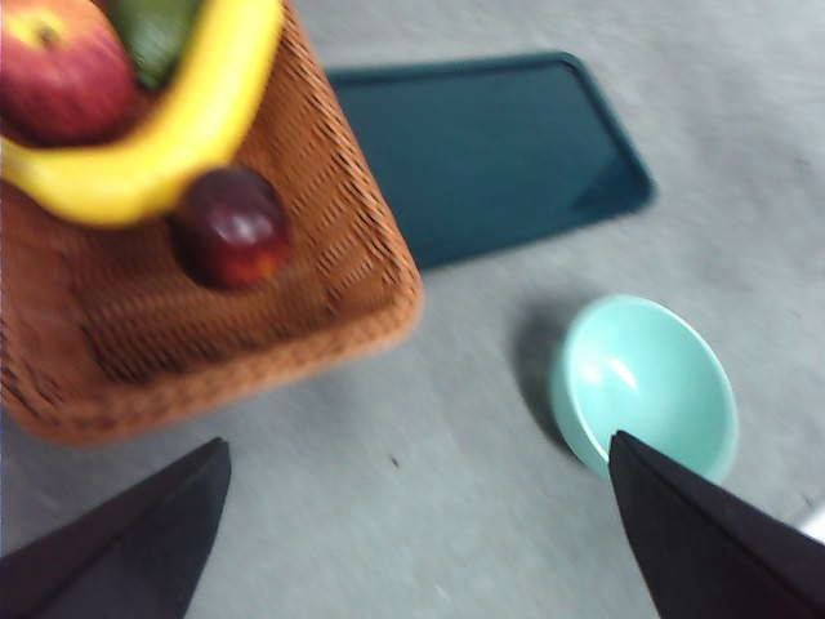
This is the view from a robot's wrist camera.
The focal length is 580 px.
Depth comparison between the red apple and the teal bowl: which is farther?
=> The teal bowl
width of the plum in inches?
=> 2.4 inches
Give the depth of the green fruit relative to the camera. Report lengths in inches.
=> 12.8 inches
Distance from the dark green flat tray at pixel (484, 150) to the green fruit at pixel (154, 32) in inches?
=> 9.3 inches
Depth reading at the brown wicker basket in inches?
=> 13.8 inches
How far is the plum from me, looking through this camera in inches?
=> 11.3 inches
